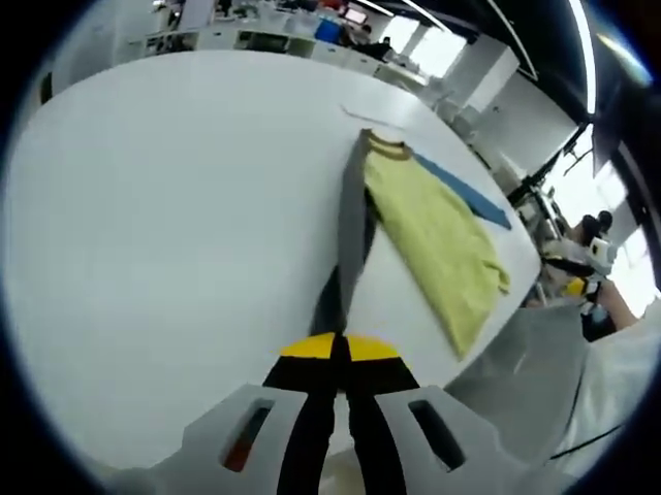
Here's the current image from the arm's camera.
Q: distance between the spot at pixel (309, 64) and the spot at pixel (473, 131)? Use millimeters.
3255
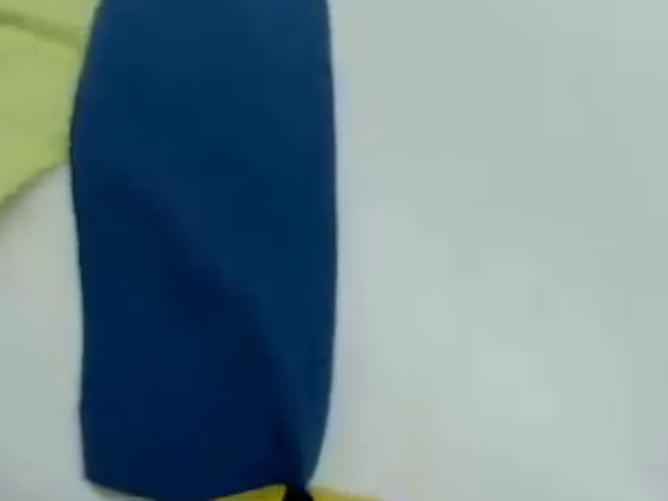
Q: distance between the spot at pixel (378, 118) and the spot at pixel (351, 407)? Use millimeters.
125
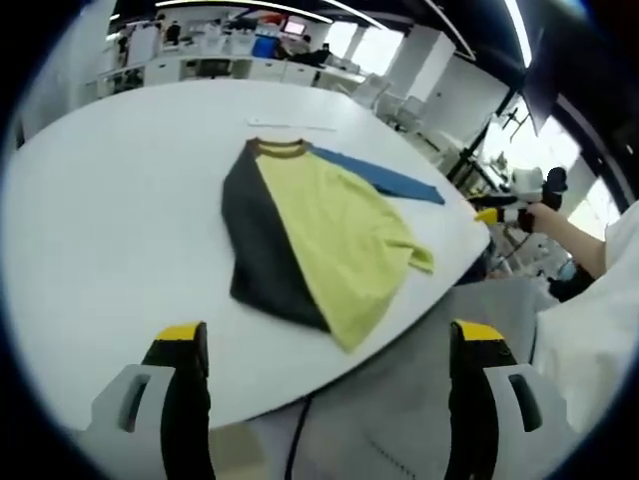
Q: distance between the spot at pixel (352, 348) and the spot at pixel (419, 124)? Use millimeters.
3757
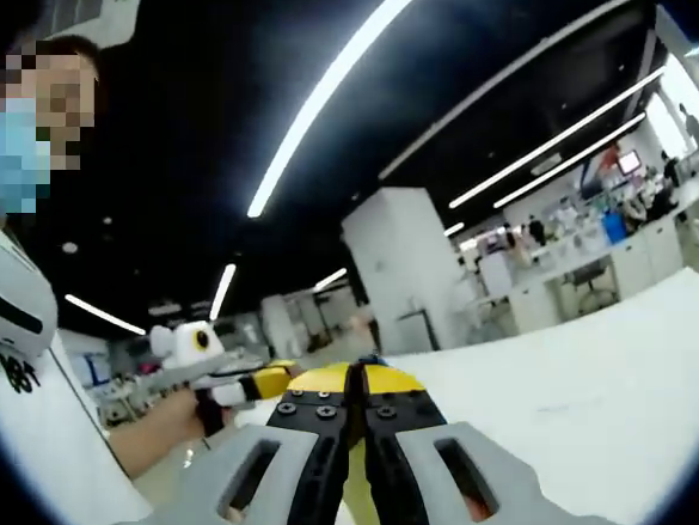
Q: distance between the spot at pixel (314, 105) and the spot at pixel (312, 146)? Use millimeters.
1031
